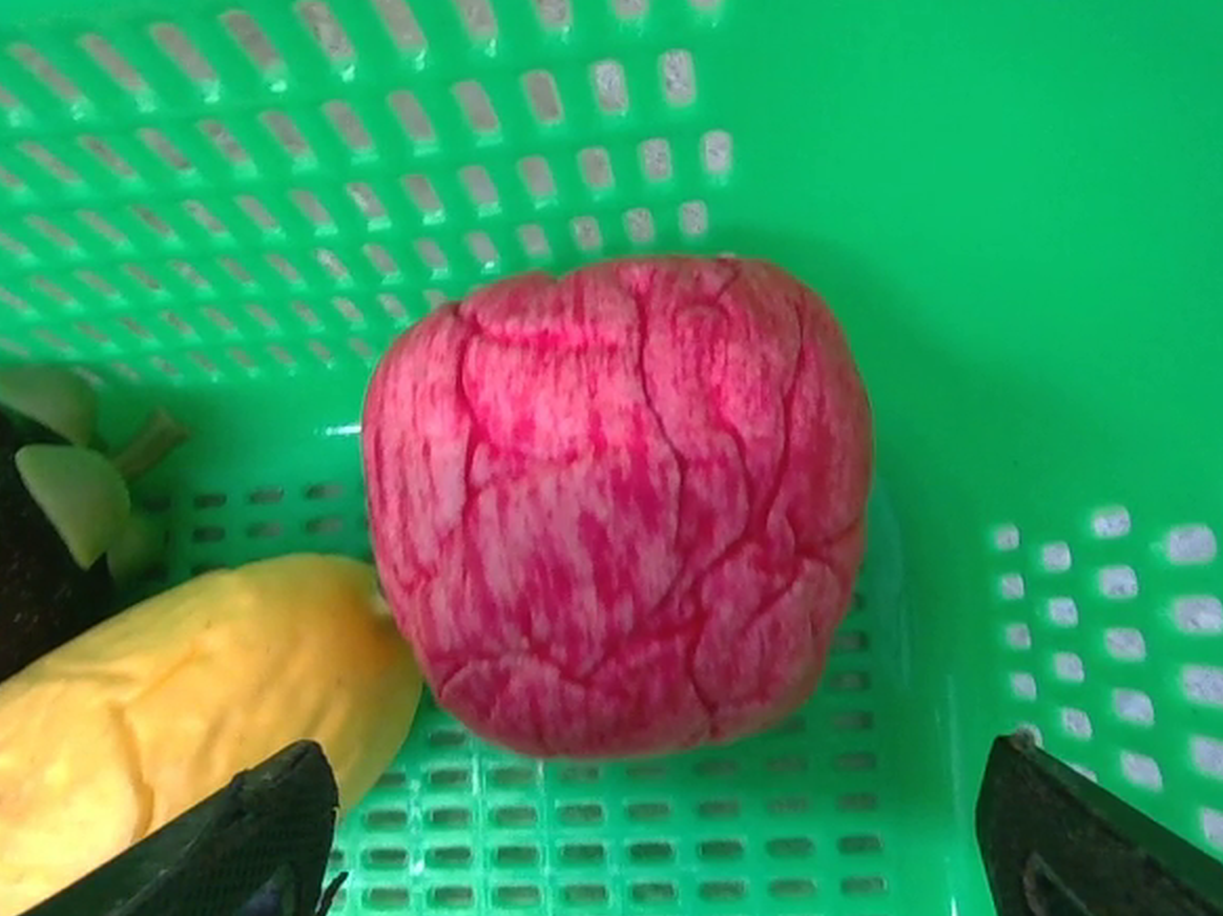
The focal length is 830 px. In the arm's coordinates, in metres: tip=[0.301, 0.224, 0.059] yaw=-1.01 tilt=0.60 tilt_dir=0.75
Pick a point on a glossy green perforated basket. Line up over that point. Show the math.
Glossy green perforated basket: at (419, 150)
Where the gripper would land: (661, 780)
Gap right in the picture ~ -0.027 m
Gap up in the picture ~ 0.074 m
Picture right, in the arm's axes = (cos(yaw), sin(yaw)) = (cos(-1.01), sin(-1.01)) = (0.532, -0.847)
Picture up, in the arm's axes = (-sin(yaw), cos(yaw)) = (0.847, 0.532)
Move = gap right * picture right + gap up * picture up = -0.027 * (0.532, -0.847) + 0.074 * (0.847, 0.532) = (0.048, 0.062) m
Target = tip + move = (0.301, 0.224) + (0.048, 0.062) = (0.349, 0.286) m
Distance to move = sqrt(0.048**2 + 0.062**2) = 0.078 m
Lined up already (within 0.02 m)? 0.078 >= 0.02, so no
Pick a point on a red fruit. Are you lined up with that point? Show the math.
Red fruit: at (620, 452)
Where the gripper would land: (661, 780)
Gap right in the picture ~ -0.003 m
Gap up in the picture ~ 0.037 m
Picture right, in the arm's axes = (cos(yaw), sin(yaw)) = (cos(-1.01), sin(-1.01)) = (0.532, -0.847)
Picture up, in the arm's axes = (-sin(yaw), cos(yaw)) = (0.847, 0.532)
Move = gap right * picture right + gap up * picture up = -0.003 * (0.532, -0.847) + 0.037 * (0.847, 0.532) = (0.030, 0.022) m
Target = tip + move = (0.301, 0.224) + (0.030, 0.022) = (0.331, 0.246) m
Distance to move = sqrt(0.030**2 + 0.022**2) = 0.037 m
Lined up (within 0.02 m)? 0.037 >= 0.02, so no
